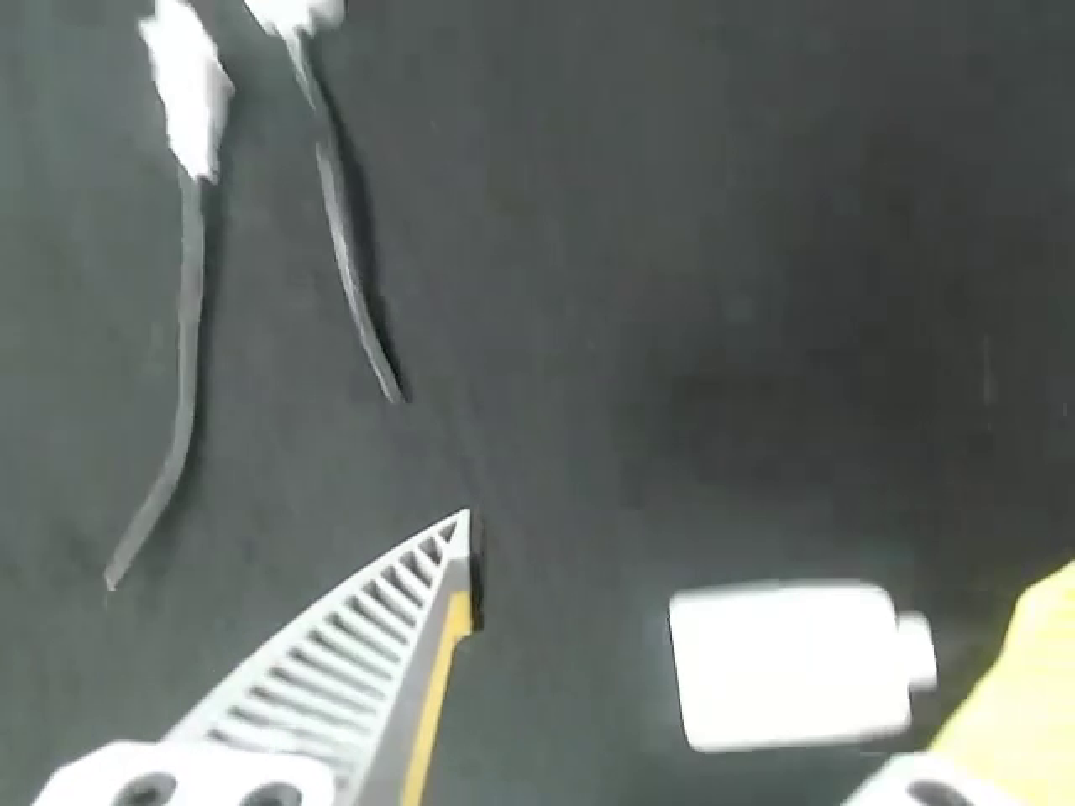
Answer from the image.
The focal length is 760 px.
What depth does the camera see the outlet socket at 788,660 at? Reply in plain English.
The outlet socket at 788,660 appears at a camera distance of 7.4 inches.

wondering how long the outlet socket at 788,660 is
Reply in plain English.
The estimate for the length of the outlet socket at 788,660 is 2.4 inches.

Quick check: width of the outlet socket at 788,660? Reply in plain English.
A grasp on the outlet socket at 788,660 requires a jaw opening of about 1.5 inches.

